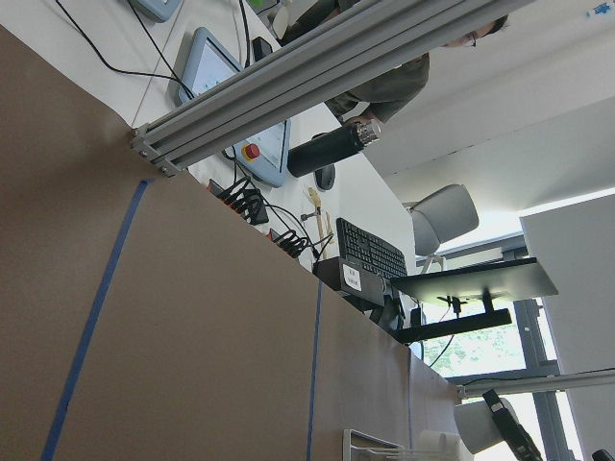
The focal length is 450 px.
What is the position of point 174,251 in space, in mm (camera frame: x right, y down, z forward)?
(-165, 22, 554)

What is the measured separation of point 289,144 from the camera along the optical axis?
1102 mm

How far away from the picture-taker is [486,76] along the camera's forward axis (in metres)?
2.32

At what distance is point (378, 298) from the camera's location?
113.6cm

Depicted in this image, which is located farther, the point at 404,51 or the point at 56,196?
the point at 56,196

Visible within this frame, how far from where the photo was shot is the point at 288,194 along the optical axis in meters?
1.03

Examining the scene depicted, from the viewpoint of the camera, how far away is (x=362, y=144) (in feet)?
3.25

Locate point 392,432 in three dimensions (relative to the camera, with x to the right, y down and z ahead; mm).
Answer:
(174, 412, 921)

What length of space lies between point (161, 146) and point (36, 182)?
0.14m

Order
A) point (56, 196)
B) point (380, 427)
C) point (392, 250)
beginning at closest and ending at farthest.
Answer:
point (56, 196) < point (380, 427) < point (392, 250)

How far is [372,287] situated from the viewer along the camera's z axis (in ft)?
3.69

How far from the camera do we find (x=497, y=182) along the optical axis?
2452 mm

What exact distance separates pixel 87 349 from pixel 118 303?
2.23 inches

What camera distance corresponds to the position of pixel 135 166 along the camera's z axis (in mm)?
536

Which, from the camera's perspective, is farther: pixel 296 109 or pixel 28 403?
pixel 296 109

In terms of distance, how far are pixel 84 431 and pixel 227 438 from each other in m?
0.19

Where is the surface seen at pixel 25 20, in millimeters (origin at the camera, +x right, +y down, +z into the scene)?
(-371, -279, 582)

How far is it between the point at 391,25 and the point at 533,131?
2031mm

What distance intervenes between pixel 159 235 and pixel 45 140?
0.515 feet

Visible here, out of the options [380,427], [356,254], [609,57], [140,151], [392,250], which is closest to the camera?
[140,151]

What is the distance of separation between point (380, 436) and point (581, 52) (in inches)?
82.40

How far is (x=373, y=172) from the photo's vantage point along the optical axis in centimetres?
156.2

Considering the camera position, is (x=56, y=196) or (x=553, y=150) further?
(x=553, y=150)
